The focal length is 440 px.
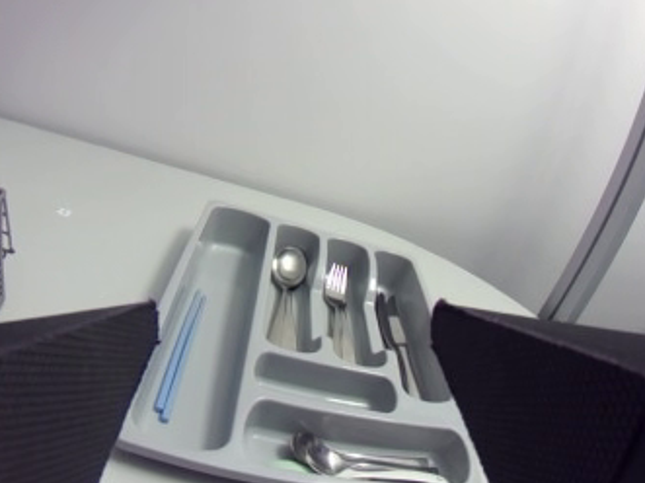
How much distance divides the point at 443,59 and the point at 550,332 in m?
0.74

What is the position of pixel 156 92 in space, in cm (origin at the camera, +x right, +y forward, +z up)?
(-29.4, 71.8, 26.2)

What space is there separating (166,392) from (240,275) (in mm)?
218

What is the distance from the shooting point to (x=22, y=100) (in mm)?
697

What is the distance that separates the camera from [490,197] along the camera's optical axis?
841 millimetres

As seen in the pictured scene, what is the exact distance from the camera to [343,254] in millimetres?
579

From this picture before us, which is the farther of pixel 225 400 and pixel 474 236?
pixel 474 236

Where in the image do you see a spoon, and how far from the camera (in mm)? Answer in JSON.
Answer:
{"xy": [287, 269], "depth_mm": 541}

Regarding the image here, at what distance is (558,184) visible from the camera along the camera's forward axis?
832 millimetres

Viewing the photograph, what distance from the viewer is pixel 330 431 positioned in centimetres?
33.9

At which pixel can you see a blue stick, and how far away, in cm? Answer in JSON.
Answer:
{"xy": [178, 347], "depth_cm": 38.5}

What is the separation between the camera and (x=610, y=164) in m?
0.82

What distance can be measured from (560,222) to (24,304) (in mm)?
963

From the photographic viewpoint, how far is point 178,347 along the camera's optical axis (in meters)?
0.39

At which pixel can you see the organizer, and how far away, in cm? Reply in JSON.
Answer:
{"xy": [277, 454], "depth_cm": 32.0}

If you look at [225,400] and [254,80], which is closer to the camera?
[225,400]

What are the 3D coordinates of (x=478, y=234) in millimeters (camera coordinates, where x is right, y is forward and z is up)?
(322, 877, 10)

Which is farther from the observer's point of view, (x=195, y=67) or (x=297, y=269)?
(x=195, y=67)

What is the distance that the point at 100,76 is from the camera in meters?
0.69

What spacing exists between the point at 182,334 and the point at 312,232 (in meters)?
0.23
